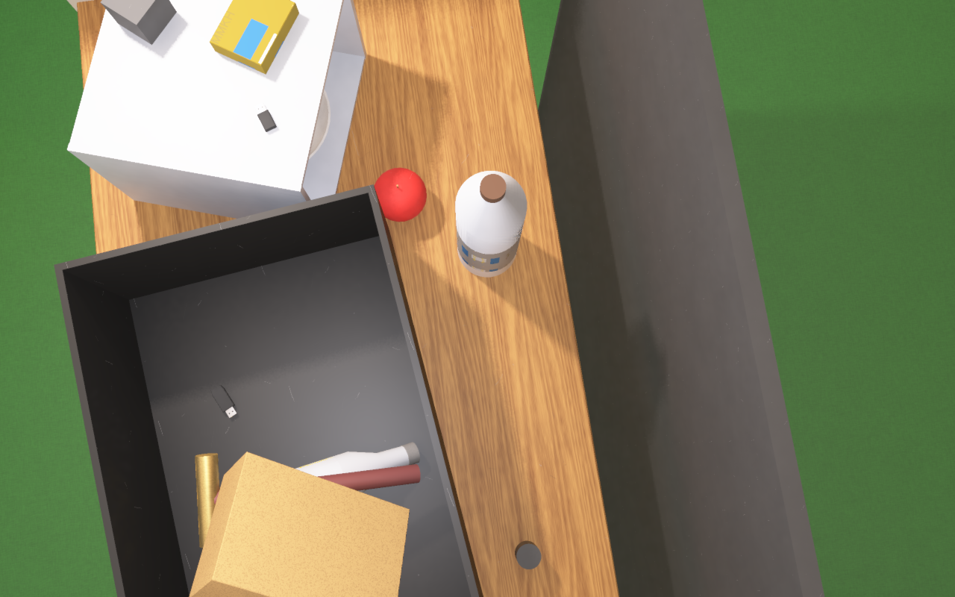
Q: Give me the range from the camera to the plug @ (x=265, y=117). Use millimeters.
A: Approx. 1109 mm.
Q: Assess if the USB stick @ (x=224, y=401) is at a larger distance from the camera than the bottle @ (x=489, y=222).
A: Yes.
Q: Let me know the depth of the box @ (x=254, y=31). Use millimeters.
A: Approx. 1107 mm.
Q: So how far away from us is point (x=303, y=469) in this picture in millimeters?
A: Approx. 1168 mm.
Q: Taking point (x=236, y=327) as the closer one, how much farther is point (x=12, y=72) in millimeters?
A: Approx. 989 mm.
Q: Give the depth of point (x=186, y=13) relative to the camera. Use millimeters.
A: Approx. 1140 mm.
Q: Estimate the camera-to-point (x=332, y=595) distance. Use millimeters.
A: Approx. 982 mm.
